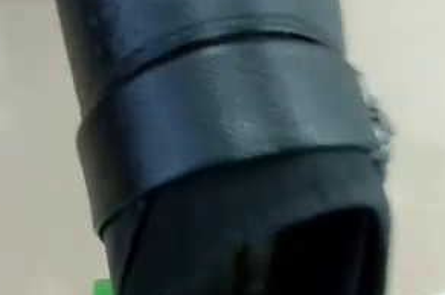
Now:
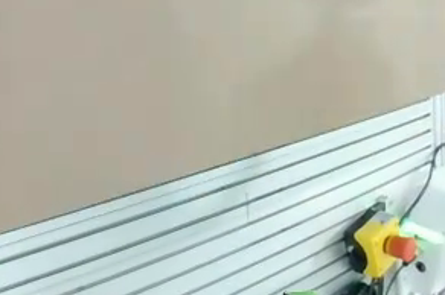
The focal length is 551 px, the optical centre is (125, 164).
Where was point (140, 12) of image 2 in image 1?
hidden
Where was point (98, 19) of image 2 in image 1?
hidden
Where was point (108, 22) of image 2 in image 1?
hidden
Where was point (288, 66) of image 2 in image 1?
hidden
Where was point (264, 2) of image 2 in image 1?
hidden
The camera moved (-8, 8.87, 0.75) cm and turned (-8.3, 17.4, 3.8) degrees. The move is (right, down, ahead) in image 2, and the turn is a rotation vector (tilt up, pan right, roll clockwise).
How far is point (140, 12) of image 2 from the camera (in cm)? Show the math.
In image 1: hidden, so can't triangulate
Depth by eye ≈ 42.1 cm
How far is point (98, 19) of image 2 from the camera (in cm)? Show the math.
In image 1: hidden, so can't triangulate
Depth by eye ≈ 40.4 cm
